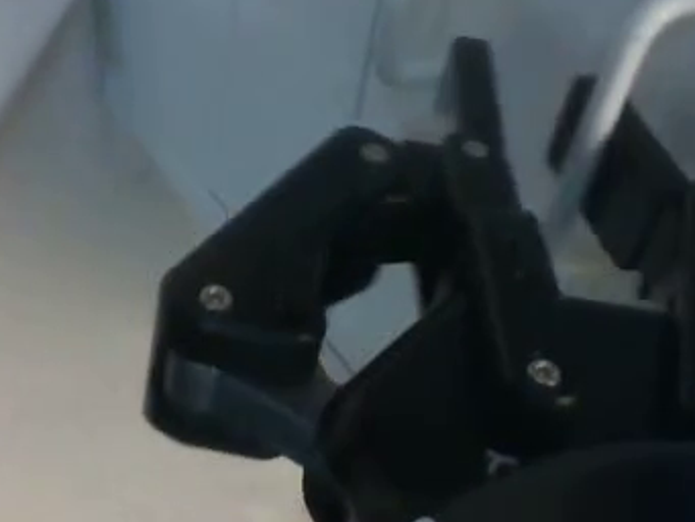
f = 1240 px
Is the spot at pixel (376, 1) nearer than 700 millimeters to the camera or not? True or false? True.
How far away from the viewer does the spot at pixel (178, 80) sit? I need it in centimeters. 46.9 centimeters.
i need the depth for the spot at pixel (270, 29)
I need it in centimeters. 39.7 centimeters.
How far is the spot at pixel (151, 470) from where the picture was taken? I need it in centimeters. 72.6 centimeters.
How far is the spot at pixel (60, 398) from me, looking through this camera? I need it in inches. 25.3 inches.
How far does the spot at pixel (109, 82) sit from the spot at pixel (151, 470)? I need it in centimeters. 28.2 centimeters.
